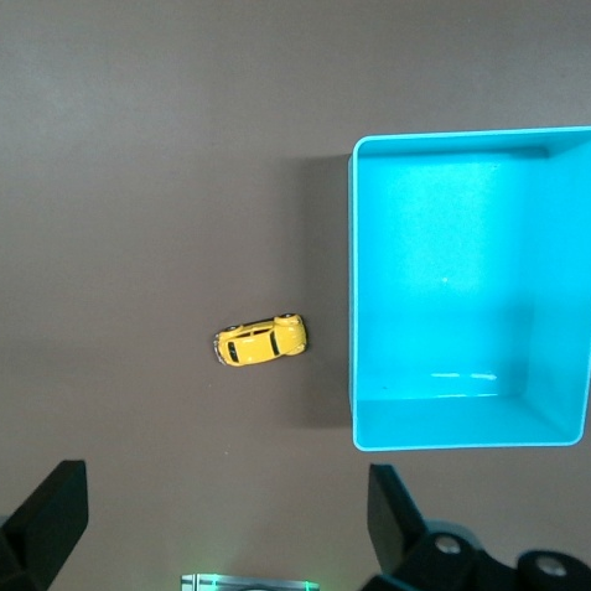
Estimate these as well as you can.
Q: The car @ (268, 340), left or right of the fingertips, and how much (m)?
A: right by 0.019 meters
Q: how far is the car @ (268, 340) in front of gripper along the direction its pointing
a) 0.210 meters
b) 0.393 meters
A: b
